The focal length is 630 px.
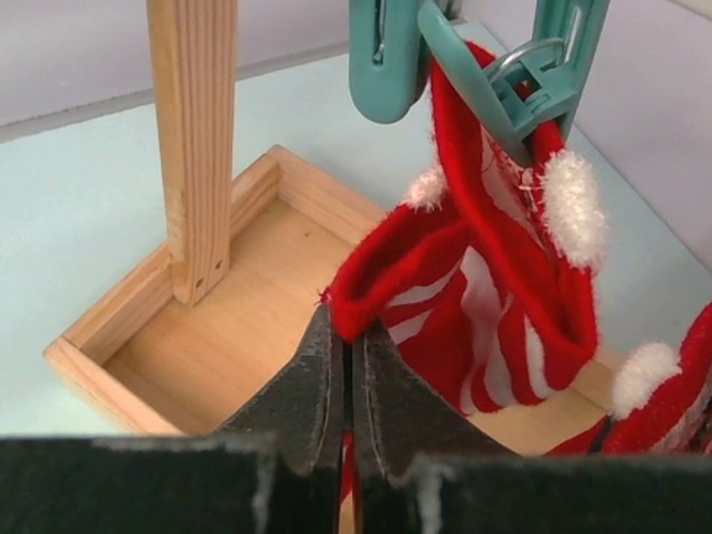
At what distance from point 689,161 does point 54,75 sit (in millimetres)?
589

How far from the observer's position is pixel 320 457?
0.225 feet

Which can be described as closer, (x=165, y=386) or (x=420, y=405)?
(x=420, y=405)

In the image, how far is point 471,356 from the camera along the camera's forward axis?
180 mm

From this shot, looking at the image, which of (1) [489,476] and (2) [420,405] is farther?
(2) [420,405]

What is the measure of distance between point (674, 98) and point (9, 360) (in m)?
0.57

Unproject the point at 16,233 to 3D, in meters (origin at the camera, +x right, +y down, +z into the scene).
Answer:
(-0.268, -0.027, 0.494)

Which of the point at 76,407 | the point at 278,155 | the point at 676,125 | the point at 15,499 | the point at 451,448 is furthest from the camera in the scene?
the point at 676,125

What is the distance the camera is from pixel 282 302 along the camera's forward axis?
48.8cm

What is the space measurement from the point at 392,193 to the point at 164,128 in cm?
27.4

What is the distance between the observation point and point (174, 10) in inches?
10.64

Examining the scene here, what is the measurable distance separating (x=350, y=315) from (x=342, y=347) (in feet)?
0.04

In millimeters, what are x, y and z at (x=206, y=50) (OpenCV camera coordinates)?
(-73, -107, 307)

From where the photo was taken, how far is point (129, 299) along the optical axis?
16.63 inches

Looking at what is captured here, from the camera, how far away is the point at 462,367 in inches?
7.10

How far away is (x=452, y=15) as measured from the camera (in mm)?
749

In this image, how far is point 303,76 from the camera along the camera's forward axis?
0.63 meters

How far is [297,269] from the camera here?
50.6cm

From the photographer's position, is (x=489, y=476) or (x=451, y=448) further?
(x=451, y=448)

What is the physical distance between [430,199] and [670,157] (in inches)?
19.99

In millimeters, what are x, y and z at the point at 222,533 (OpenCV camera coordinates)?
(-7, 13, 31)

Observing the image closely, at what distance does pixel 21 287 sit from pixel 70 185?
10.1 cm

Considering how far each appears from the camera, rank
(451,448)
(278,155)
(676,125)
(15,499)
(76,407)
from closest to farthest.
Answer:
(15,499) → (451,448) → (76,407) → (278,155) → (676,125)
